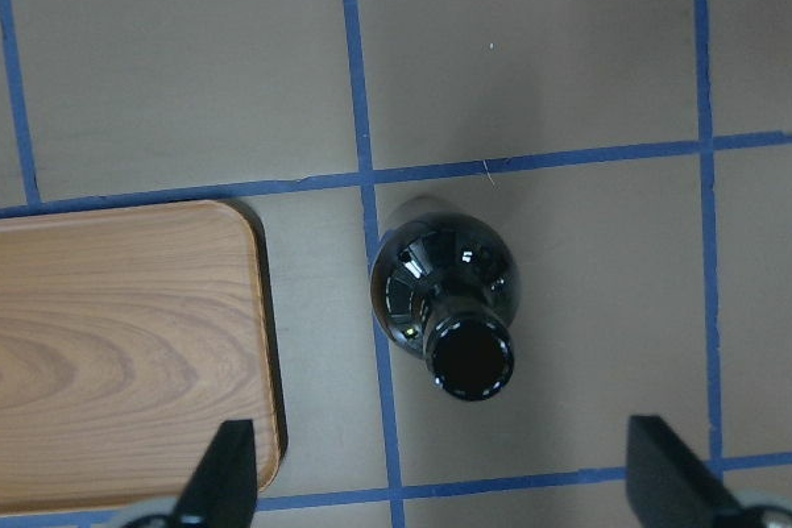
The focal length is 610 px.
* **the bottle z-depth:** 0.274 m
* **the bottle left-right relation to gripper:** right
